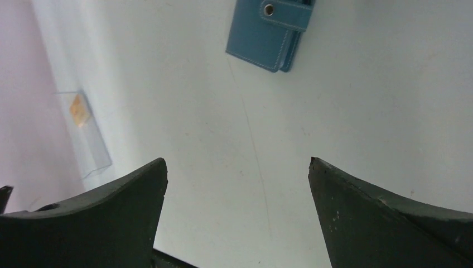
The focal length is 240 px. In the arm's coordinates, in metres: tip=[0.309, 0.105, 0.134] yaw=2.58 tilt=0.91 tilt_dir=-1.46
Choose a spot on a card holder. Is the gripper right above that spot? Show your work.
Card holder: at (269, 33)
Going straight down, the gripper lands at: (313, 131)
Gap right in the picture ≈ -0.040 m
Gap up in the picture ≈ 0.093 m
Picture right, in the arm's axes = (cos(yaw), sin(yaw)) = (cos(2.58), sin(2.58)) = (-0.846, 0.533)
Picture up, in the arm's axes = (-sin(yaw), cos(yaw)) = (-0.533, -0.846)
Move = gap right × picture right + gap up × picture up = -0.040 × (-0.846, 0.533) + 0.093 × (-0.533, -0.846) = (-0.016, -0.100) m
Target = tip + move = (0.309, 0.105) + (-0.016, -0.100) = (0.293, 0.005) m
Distance to move = √((-0.016)² + (-0.100)²) = 0.101 m
Lined up (within 0.02 m)? 0.101 ≥ 0.02, so no
